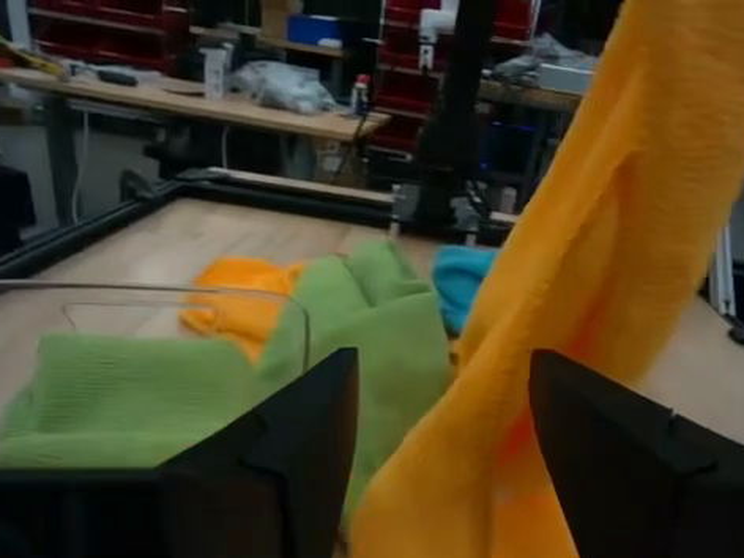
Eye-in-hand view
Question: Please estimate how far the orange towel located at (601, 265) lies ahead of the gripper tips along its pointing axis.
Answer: 15 mm

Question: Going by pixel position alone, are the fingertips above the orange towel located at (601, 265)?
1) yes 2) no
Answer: 2

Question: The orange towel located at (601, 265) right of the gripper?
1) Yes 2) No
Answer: 1

